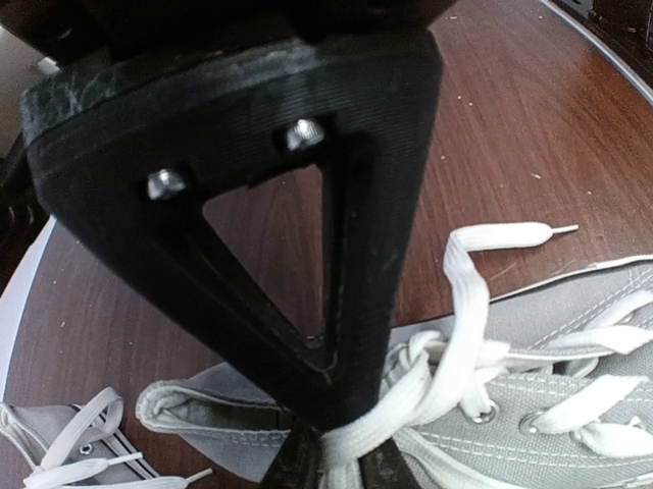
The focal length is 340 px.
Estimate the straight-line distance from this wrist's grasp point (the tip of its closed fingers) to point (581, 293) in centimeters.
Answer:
9.7

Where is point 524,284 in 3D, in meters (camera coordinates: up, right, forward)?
(-0.014, 0.089, 0.144)

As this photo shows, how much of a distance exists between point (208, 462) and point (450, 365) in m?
0.150

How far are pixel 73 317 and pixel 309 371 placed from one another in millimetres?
325

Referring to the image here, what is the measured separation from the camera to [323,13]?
0.123ft

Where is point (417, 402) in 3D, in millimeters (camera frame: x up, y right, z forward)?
(-36, 20, 76)

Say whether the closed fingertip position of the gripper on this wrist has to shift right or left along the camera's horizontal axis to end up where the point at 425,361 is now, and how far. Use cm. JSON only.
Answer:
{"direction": "right", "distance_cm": 2.2}

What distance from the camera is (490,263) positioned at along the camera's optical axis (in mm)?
156

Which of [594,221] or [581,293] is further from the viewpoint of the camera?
[594,221]

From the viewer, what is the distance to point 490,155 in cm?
18.6

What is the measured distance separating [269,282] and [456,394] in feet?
0.464

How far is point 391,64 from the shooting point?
4.4 centimetres

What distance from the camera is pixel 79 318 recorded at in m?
0.263

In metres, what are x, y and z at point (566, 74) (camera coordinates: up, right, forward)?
(0.137, 0.176, 0.195)

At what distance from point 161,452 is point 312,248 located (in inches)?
6.23

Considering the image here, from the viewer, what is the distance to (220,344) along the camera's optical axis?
0.058m

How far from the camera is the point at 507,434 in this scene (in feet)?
0.250

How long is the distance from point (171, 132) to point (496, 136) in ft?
0.669

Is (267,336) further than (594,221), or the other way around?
(594,221)

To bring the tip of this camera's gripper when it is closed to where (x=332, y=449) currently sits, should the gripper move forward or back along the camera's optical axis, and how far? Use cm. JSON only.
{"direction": "back", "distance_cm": 2.0}

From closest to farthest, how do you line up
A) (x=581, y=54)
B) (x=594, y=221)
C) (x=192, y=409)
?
(x=192, y=409), (x=594, y=221), (x=581, y=54)

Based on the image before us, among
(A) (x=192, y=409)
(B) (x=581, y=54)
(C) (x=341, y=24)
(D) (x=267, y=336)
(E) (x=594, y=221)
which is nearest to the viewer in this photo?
(C) (x=341, y=24)

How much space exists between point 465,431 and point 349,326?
0.050m

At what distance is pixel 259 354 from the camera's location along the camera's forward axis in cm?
6.1

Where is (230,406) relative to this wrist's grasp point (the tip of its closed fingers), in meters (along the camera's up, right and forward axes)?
(0.003, -0.036, 0.009)

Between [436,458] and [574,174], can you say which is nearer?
[436,458]

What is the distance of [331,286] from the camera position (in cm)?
6.4
